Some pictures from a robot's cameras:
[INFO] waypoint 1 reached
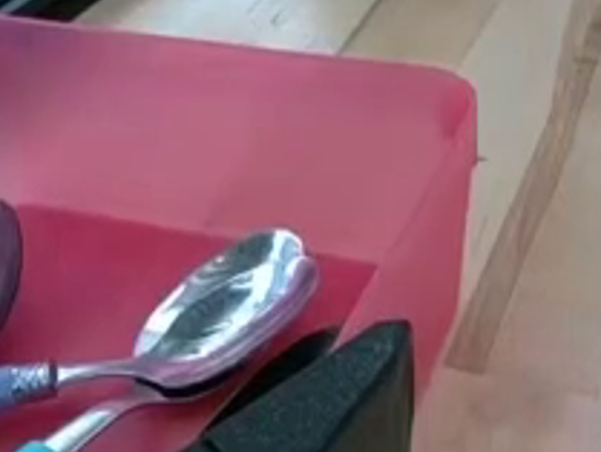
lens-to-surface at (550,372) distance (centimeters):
25
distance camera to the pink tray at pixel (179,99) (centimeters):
29
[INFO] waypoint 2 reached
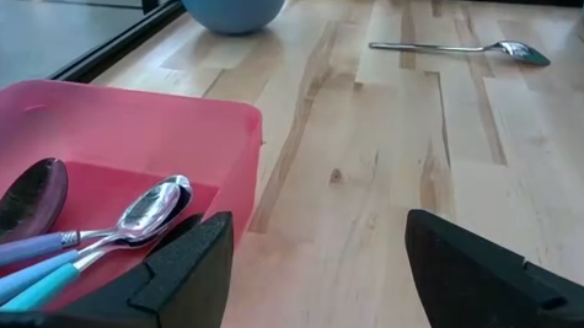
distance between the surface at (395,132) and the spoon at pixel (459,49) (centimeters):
21
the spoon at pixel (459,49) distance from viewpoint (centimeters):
48
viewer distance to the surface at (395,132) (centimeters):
35
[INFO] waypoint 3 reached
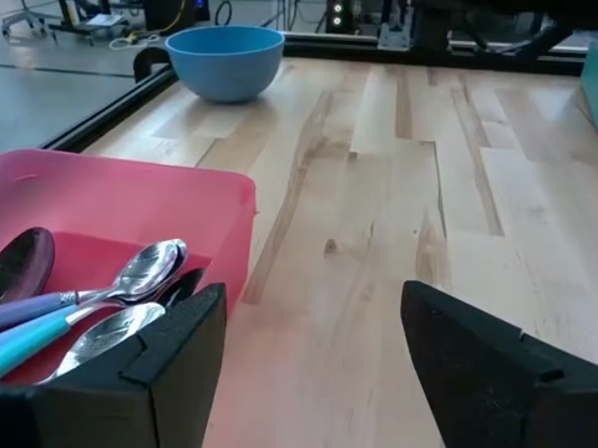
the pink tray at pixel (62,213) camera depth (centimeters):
29
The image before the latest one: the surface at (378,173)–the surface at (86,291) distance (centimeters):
21
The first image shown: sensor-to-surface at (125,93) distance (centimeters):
30
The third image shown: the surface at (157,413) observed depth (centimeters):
6
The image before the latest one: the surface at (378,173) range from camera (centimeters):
30
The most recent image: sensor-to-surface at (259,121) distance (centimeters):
48
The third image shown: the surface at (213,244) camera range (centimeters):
28
